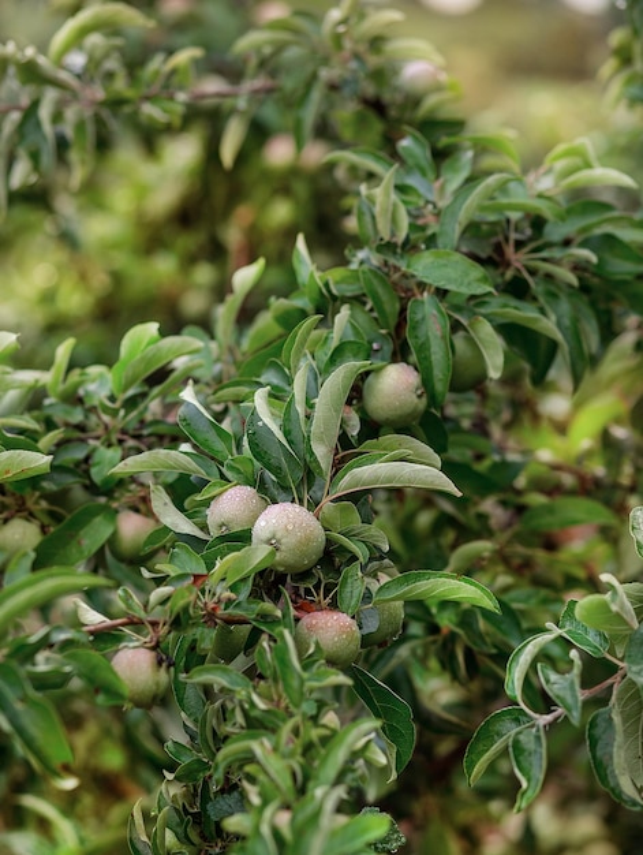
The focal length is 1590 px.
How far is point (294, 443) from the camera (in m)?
1.057
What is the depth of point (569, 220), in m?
1.323
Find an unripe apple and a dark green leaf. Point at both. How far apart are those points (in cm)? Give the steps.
Unripe apple: pixel (290, 536), depth ≈ 99.6 cm
Dark green leaf: pixel (436, 589), depth ≈ 101.9 cm
Gap across the image ≈ 10.0 cm
Depth gap = 101.9 - 99.6 = 2.3 cm
Straight-line distance = sqrt(gap across the image^2 + depth gap^2) = sqrt(10.0^2 + 2.3^2) = 10.3 cm
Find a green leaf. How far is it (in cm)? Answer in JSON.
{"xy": [393, 478], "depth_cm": 103.2}
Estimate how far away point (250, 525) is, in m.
1.034
